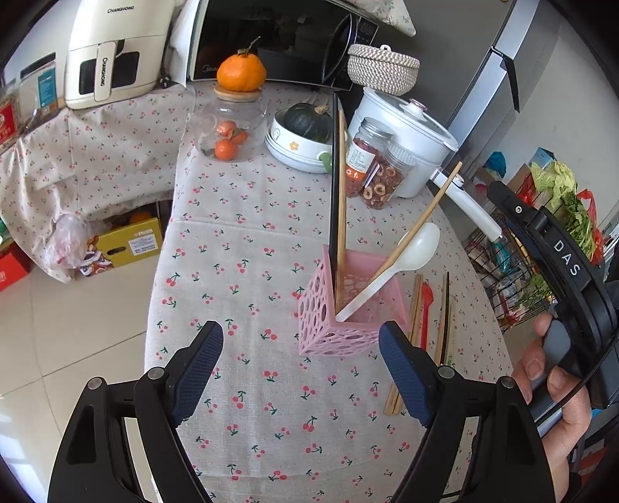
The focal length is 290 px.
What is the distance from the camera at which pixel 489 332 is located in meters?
0.344

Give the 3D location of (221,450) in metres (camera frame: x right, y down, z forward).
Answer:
(-0.076, 0.177, 0.161)

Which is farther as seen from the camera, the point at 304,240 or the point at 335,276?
the point at 304,240

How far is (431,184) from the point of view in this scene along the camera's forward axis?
0.663m

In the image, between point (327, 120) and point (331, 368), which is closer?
point (331, 368)

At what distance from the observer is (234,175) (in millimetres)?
372

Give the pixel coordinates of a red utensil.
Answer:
(426, 310)

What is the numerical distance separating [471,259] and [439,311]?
1.190 ft

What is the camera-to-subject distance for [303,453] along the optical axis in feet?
0.590

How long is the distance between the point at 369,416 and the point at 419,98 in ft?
2.682

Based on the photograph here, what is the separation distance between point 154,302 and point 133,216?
40.8cm

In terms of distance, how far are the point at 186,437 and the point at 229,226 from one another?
26.2 cm

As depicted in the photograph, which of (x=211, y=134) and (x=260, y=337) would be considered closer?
(x=260, y=337)

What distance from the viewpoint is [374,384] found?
0.806ft

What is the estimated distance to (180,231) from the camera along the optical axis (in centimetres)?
28.3

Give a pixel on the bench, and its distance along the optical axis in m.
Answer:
[248, 406], 0.197 m

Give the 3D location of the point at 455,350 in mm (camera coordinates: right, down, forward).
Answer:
(246, 143, 306)

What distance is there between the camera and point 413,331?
0.986 ft

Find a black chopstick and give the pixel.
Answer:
[334,185]

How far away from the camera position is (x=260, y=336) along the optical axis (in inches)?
9.66

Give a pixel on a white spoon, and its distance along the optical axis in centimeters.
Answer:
[409,254], 20.6 centimeters
